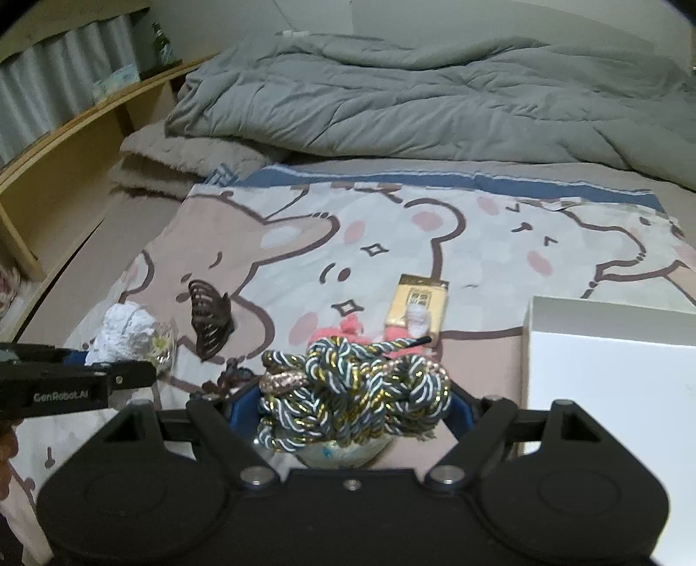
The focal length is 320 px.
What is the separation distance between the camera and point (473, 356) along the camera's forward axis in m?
0.297

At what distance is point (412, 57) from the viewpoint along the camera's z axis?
0.734m

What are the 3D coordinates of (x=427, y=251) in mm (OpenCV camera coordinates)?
(92, -65, 404)

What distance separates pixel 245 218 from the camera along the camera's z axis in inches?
20.86

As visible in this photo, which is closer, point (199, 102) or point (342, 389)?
point (342, 389)

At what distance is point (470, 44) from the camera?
0.694 metres

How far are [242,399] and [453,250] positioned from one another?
1.149 feet

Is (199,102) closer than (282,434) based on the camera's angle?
No

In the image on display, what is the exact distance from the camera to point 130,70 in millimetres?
662

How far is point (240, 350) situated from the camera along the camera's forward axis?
1.135 ft

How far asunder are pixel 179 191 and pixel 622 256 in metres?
0.886

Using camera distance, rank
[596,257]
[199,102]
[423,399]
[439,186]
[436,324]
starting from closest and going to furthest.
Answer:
[423,399] → [436,324] → [596,257] → [439,186] → [199,102]

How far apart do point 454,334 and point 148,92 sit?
121.6 cm

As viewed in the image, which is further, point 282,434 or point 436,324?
point 436,324

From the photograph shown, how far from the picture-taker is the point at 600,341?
269 mm

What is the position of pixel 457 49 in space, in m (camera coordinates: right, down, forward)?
(0.301, -0.745, 0.705)

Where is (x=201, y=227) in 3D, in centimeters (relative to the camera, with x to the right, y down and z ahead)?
(-27.6, -13.3, 52.3)

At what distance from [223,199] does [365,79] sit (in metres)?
0.481

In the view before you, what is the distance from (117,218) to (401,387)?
0.874 meters

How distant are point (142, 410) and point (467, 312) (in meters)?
0.320

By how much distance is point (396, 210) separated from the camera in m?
0.471

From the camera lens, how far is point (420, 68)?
2.417 ft

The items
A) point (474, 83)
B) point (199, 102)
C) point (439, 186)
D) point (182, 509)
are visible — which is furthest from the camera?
point (474, 83)
